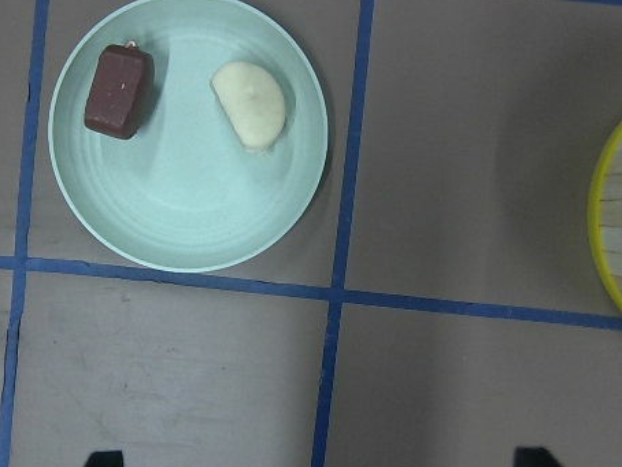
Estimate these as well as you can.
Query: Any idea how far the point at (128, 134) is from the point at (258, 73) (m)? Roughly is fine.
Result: 0.10 metres.
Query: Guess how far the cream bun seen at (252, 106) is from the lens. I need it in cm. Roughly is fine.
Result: 43 centimetres.
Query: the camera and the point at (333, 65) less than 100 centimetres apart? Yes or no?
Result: Yes.
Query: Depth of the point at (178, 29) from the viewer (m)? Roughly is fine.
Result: 0.46 metres.
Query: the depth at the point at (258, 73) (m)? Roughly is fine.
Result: 0.44 metres.
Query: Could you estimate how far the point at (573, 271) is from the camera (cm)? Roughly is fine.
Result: 49 centimetres.
